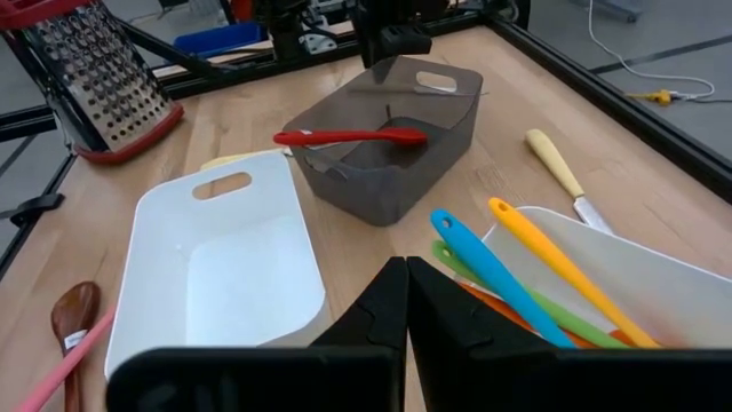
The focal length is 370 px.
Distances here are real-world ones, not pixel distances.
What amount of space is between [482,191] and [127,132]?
0.49 metres

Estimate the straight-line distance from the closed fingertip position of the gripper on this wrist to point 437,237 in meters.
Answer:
0.25

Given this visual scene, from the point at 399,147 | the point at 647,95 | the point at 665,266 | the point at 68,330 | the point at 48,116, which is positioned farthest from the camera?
the point at 647,95

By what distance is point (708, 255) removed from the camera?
299 mm

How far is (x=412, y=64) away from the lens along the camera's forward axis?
1.476 ft

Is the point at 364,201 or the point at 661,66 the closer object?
the point at 364,201

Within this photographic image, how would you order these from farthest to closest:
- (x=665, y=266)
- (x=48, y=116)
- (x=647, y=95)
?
(x=647, y=95), (x=48, y=116), (x=665, y=266)

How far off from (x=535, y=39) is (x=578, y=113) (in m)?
0.20

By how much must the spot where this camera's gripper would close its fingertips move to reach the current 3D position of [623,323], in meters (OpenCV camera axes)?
(0.144, 0.050, 0.114)

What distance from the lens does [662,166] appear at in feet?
1.23

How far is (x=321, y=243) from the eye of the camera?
14.76 inches

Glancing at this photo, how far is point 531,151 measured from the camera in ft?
1.39

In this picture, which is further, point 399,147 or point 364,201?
point 399,147

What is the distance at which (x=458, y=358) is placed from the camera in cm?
6.1

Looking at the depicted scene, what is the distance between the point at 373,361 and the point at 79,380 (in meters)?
0.38

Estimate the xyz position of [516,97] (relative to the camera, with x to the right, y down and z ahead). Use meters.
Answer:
(0.202, -0.153, 0.505)

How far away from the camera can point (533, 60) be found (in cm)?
57.1

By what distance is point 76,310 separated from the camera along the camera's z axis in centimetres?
34.5

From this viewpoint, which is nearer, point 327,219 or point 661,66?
point 327,219

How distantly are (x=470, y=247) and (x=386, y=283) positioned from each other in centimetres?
13.8

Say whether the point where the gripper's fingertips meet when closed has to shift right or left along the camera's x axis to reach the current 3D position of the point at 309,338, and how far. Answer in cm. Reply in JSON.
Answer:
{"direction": "left", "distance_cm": 4.7}

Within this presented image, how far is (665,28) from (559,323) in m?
3.17

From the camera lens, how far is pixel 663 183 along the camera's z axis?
1.179 feet

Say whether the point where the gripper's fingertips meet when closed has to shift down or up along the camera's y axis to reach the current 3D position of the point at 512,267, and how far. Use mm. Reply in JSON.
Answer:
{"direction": "down", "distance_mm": 24}

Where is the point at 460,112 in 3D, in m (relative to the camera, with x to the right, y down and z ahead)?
(0.106, -0.112, 0.426)

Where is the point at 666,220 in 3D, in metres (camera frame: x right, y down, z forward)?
(0.266, 0.009, 0.329)

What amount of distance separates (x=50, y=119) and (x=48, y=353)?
1.707ft
